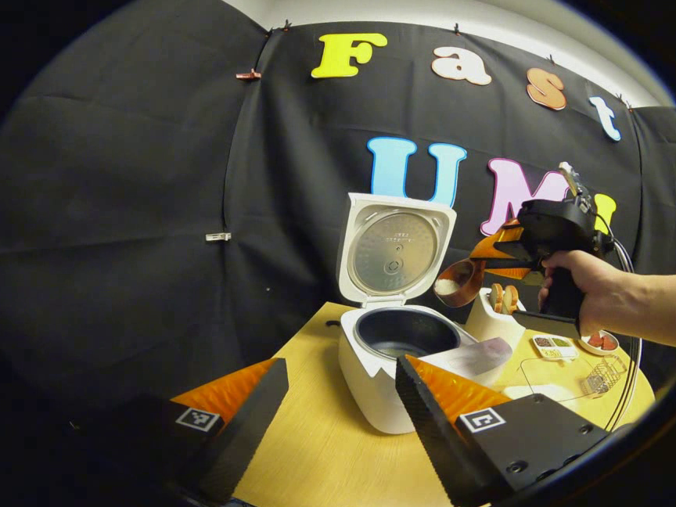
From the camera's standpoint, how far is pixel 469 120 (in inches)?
26.40

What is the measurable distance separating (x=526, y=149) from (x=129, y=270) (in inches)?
53.00

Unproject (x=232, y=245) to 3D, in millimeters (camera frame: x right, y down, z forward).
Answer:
(-395, -33, 882)

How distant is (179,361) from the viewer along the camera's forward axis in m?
0.679

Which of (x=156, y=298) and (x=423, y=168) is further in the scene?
(x=423, y=168)

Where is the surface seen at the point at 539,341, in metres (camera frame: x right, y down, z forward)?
(0.644, 0.327, 0.561)

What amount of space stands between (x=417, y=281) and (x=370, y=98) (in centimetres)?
70.9

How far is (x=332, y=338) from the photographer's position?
649mm

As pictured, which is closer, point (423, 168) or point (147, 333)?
point (147, 333)

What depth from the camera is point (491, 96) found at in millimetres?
620

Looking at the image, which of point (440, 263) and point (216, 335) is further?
point (216, 335)

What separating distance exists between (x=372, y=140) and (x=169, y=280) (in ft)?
2.736

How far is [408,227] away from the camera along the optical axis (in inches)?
18.91

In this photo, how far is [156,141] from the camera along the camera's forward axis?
49.2 centimetres

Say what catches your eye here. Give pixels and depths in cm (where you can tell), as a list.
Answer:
- cooker [374,383]: 30.4 cm
- spoon [458,282]

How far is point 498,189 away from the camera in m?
0.699

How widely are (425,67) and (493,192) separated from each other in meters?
0.591

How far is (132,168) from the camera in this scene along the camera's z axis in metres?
0.451
